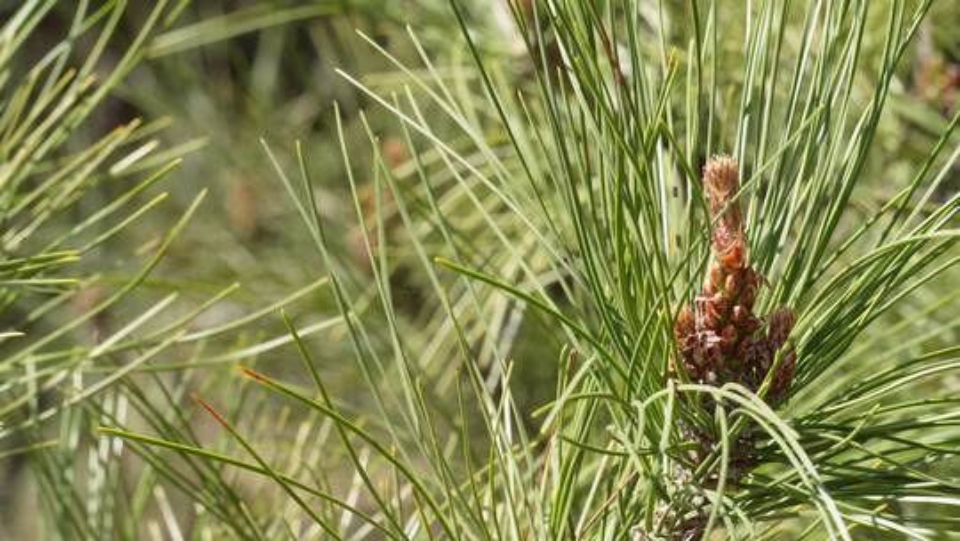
Can you estimate how long the male pollen cone at pixel column 731, row 303 is, in cm?
5

Find the distance between the male pollen cone at pixel column 731, row 303 and the camera. In cm, please.
56

